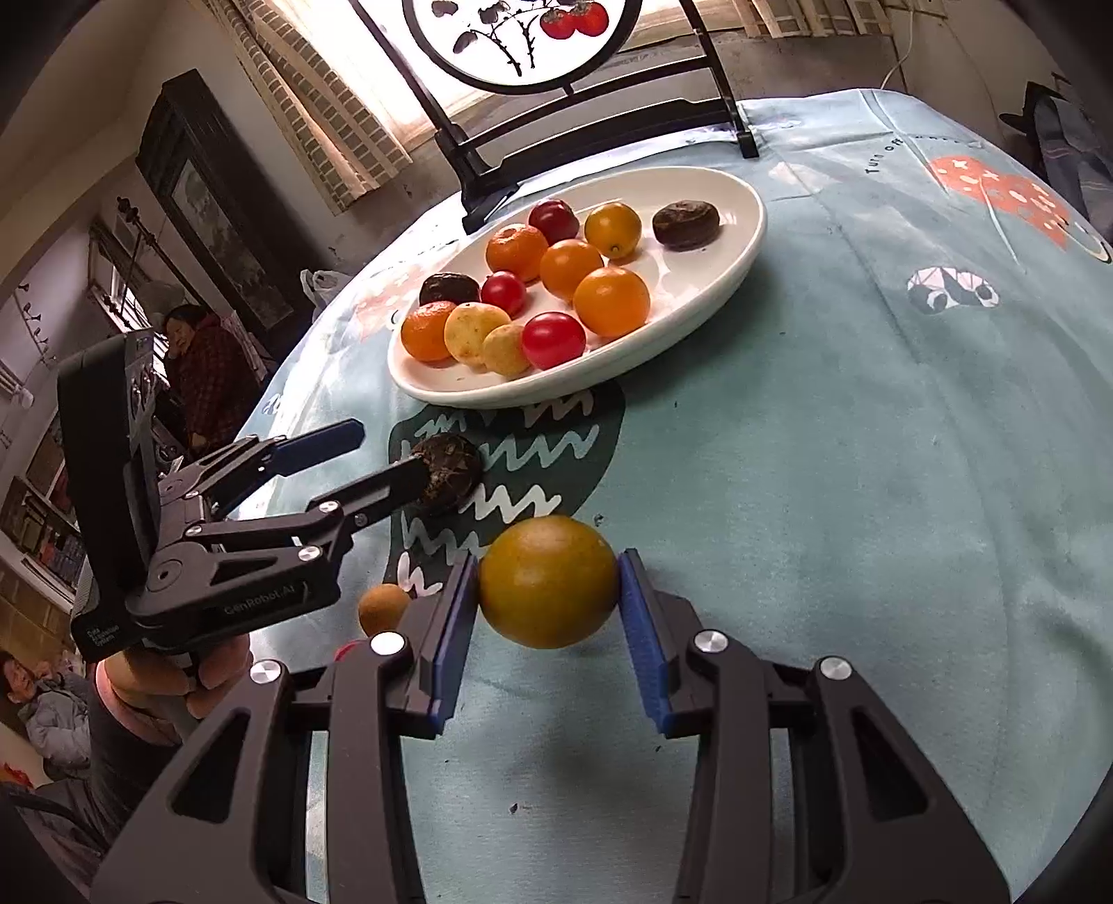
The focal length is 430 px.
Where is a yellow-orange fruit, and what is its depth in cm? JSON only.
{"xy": [549, 580], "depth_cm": 10.8}
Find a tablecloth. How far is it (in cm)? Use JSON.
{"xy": [869, 487], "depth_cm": 11.3}
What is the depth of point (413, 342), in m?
0.256
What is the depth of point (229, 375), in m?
1.487
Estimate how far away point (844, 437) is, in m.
0.127
